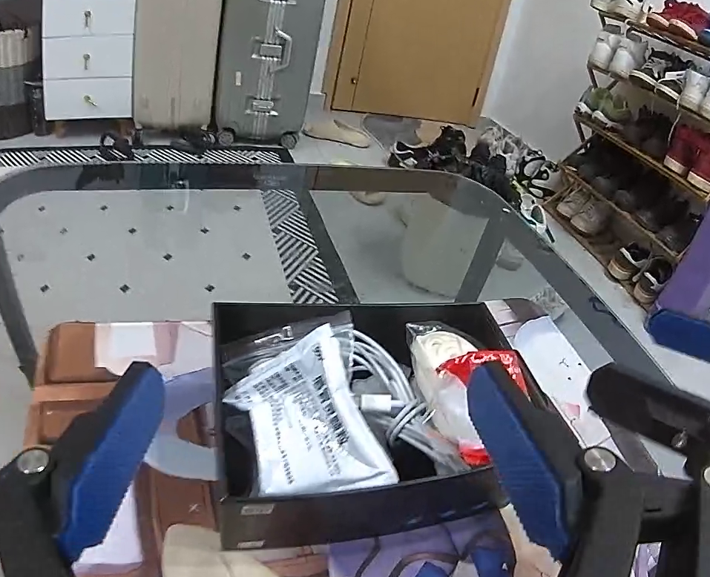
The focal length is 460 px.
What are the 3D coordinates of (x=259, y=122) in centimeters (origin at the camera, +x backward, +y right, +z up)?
(-154.7, -34.3, 59.9)

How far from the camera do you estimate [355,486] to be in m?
0.18

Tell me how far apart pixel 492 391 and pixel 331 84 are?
2.20 meters

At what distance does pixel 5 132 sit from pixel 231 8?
3.287ft

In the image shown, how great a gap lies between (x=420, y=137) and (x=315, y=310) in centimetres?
198.9

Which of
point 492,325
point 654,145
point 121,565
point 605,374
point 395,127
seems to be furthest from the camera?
point 395,127

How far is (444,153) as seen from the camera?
174.9cm

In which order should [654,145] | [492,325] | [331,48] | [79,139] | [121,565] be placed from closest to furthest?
[121,565], [492,325], [654,145], [79,139], [331,48]

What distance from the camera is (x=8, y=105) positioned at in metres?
1.23

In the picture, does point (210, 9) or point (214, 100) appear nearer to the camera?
point (210, 9)

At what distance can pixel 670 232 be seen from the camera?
1.23m

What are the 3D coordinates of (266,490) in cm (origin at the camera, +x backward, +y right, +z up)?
(-17.8, -3.6, -8.6)

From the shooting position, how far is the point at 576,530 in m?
0.06

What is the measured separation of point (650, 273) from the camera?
4.326 ft

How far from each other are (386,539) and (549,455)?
0.19 m

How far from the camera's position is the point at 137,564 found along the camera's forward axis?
181 millimetres

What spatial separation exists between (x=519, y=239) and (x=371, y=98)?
5.989 feet

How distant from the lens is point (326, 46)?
1.91m

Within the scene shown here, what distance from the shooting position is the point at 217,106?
149.3 centimetres

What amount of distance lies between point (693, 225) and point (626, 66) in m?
0.58

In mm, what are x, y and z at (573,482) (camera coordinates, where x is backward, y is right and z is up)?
(-70, 40, -35)

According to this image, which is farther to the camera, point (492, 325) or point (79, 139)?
point (79, 139)

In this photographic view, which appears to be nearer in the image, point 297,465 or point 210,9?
point 297,465
